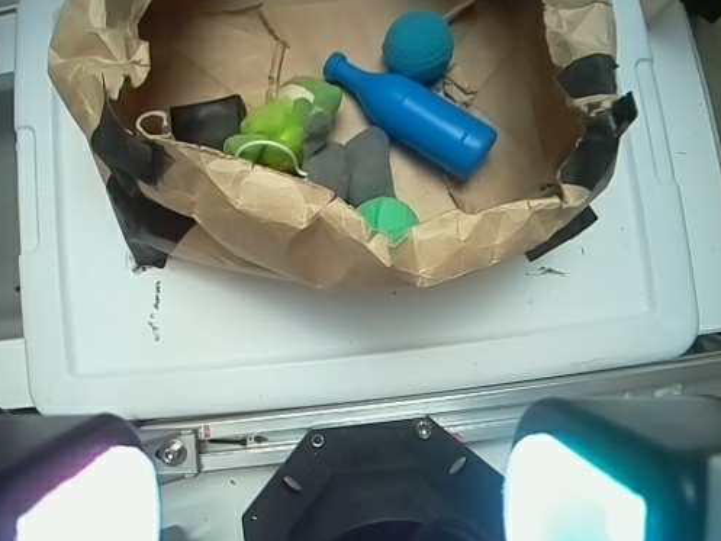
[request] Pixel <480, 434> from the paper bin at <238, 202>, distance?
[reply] 21.6 cm.
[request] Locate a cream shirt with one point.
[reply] I don't see the cream shirt anywhere in the frame.
